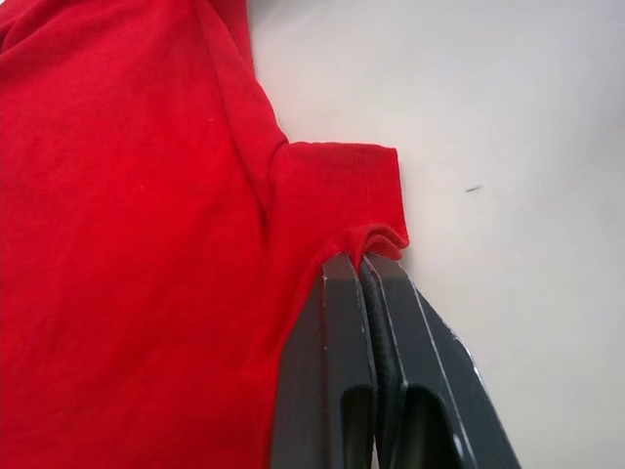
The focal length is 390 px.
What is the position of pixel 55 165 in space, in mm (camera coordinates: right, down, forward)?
(-114, -30, 168)

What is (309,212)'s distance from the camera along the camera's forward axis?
0.388 feet

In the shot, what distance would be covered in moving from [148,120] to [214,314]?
10.3 cm

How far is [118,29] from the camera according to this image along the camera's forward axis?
0.661 ft

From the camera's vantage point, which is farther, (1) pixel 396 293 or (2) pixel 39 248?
(2) pixel 39 248

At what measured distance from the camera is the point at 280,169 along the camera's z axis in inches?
5.13

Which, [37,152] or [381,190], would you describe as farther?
[37,152]

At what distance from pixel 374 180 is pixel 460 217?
3.9cm

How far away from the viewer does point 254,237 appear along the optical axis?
5.12 inches

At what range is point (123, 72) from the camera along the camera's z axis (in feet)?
0.61

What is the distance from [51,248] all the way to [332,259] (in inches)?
4.77

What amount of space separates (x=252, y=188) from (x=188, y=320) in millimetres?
53

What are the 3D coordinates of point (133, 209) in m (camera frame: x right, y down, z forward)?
(-0.069, -0.009, 0.148)

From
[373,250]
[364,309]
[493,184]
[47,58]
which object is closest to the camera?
[364,309]

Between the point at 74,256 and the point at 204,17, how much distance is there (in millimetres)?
134

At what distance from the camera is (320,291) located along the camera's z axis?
7.4 cm

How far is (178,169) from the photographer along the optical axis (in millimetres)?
156

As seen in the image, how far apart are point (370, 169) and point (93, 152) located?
0.12 m

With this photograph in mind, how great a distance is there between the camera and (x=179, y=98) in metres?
0.18

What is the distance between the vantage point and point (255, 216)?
0.444 feet

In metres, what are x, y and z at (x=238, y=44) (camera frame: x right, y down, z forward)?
(-0.041, -0.104, 0.210)

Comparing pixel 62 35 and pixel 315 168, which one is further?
pixel 62 35

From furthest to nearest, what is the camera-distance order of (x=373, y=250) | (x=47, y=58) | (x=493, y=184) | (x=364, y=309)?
1. (x=47, y=58)
2. (x=493, y=184)
3. (x=373, y=250)
4. (x=364, y=309)
